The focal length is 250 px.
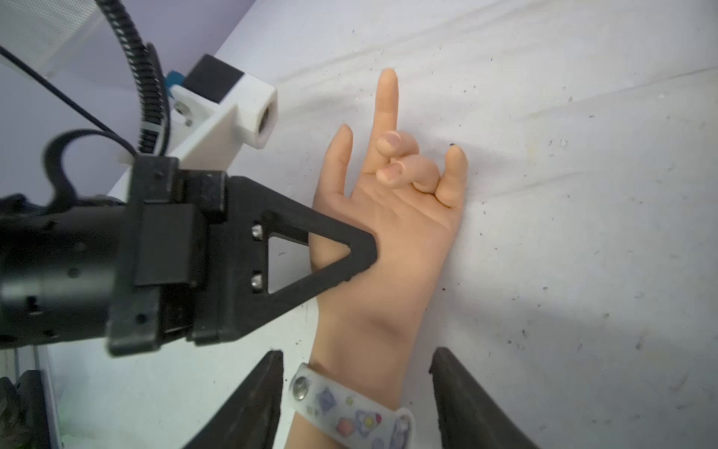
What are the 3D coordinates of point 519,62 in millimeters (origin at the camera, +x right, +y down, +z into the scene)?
(127, -113, 193)

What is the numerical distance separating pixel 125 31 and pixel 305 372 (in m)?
0.166

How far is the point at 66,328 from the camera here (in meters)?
0.091

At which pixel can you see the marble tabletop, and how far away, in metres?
[582,194], 0.142 metres

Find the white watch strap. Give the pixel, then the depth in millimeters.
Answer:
(350, 414), 104 millimeters

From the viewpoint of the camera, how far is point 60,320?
90 millimetres

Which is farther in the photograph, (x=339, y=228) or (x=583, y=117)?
(x=583, y=117)

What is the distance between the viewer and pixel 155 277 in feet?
0.269

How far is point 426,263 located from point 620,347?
0.091 m

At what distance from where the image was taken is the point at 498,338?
13.2 centimetres

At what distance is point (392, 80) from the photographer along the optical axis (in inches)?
6.11

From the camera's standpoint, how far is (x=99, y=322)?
0.093m

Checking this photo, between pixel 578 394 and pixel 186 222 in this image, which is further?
pixel 578 394

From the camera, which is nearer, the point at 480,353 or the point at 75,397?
the point at 480,353

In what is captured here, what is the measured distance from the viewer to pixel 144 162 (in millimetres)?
94

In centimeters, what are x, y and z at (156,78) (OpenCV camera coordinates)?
(-9.8, -6.6, 12.5)

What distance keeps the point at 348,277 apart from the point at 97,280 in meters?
0.095

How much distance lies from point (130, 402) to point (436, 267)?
0.896 feet

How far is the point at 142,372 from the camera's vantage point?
0.724 ft
